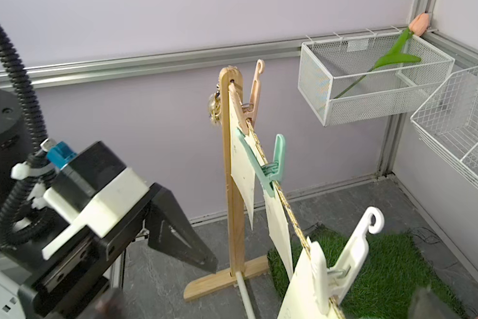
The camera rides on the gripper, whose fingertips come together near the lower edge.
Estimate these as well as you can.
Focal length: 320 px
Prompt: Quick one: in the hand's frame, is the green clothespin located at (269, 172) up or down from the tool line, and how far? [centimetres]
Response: 7 cm down

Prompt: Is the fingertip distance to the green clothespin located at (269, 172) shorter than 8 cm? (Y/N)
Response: N

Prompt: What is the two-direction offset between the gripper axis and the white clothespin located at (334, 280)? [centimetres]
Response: 4 cm to the right and 8 cm down

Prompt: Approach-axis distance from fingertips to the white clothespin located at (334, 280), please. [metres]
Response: Approximately 0.08 m

